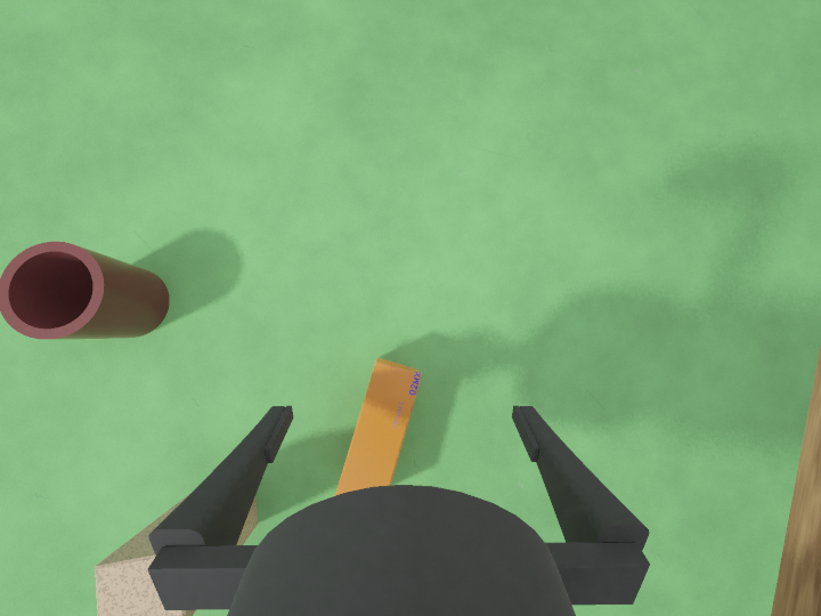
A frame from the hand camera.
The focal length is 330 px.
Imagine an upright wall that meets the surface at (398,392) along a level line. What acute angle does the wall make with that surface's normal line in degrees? 0
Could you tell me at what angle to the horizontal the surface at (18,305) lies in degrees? 89
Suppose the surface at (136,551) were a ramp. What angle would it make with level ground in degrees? 90
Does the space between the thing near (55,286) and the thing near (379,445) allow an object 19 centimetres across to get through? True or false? false
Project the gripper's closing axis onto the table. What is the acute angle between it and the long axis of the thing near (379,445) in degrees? 74
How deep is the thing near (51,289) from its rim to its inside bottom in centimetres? 4
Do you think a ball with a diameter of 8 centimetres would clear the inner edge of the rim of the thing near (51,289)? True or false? false
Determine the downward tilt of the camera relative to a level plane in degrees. 83
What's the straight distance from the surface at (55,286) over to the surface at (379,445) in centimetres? 18
